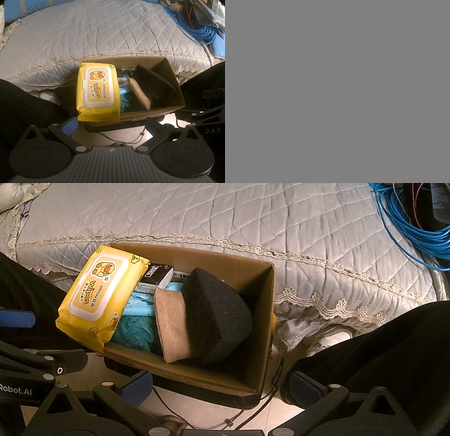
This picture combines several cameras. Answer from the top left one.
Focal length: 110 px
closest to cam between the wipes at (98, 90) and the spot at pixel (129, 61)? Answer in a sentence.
Looking at the wipes at (98, 90) and the spot at pixel (129, 61), the camera sits closer to the wipes at (98, 90).
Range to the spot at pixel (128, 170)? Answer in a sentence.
The camera sees the spot at pixel (128, 170) at a depth of 4.3 cm.
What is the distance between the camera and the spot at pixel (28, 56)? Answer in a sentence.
The camera is separated from the spot at pixel (28, 56) by 28.3 cm.
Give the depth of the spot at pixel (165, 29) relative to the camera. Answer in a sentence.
In camera coordinates, the spot at pixel (165, 29) has a depth of 38.3 cm.
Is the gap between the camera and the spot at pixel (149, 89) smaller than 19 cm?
no
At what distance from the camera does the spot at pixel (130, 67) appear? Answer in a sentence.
Looking through the camera, the spot at pixel (130, 67) is about 31.3 cm away.
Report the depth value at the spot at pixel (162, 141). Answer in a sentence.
In camera coordinates, the spot at pixel (162, 141) has a depth of 6.8 cm.
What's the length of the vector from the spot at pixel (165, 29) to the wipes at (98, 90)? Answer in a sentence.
Between the spot at pixel (165, 29) and the wipes at (98, 90), the distance is 44.7 cm.
